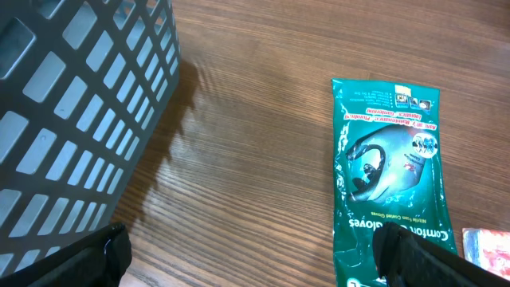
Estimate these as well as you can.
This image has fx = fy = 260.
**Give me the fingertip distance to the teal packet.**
0.257 m

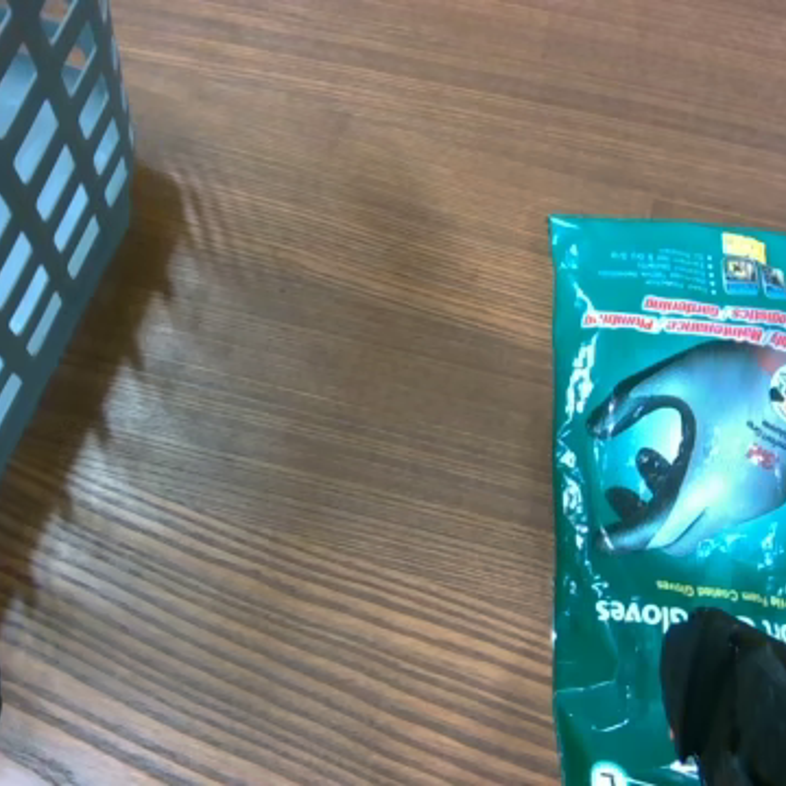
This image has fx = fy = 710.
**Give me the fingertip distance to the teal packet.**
0.255 m

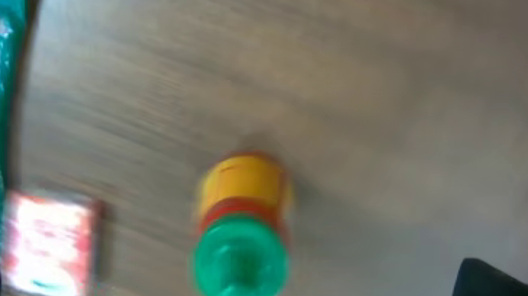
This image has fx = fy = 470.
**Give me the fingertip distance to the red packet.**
0.285 m

